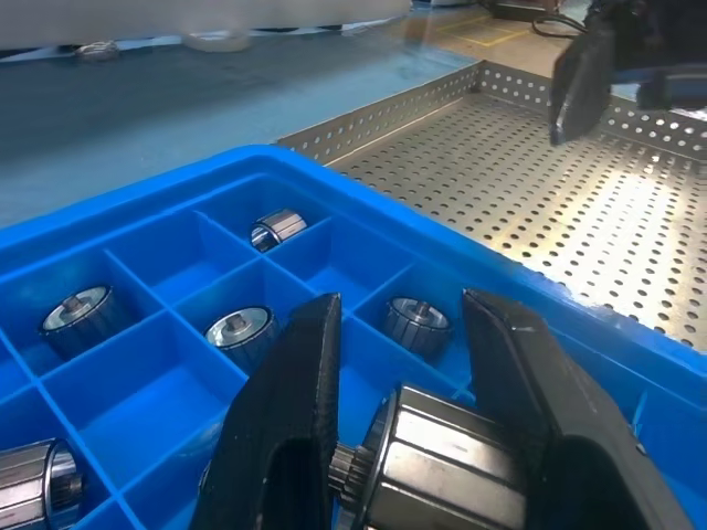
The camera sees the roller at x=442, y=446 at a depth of 3 inches.
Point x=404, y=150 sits 16 inches from the camera.
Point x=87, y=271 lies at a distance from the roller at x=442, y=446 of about 8 inches.
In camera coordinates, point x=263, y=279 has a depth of 9 inches.
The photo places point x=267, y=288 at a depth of 9 inches.
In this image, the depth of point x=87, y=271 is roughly 8 inches.
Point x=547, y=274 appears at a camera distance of 11 inches.
